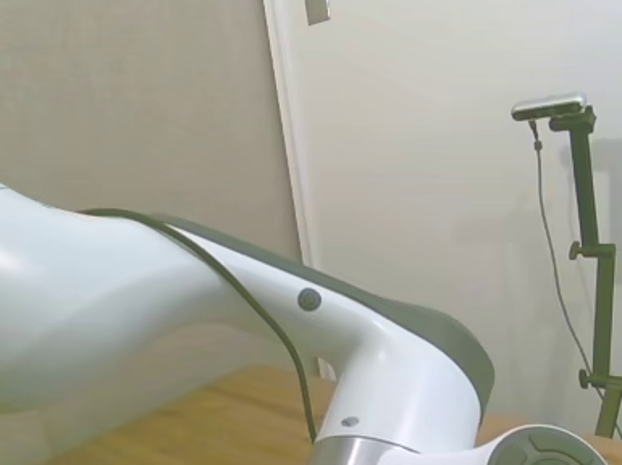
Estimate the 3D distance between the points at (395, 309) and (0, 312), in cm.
22.0
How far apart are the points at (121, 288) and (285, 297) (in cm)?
9.8
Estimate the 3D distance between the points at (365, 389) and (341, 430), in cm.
2.8
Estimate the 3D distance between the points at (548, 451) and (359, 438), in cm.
10.2
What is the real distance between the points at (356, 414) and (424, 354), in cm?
5.6
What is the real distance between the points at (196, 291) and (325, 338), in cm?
9.0
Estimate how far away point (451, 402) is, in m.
0.372
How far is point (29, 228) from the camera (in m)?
0.301
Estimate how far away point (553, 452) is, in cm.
30.7
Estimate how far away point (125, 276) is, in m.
0.319
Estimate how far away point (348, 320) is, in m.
0.391
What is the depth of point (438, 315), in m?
0.401
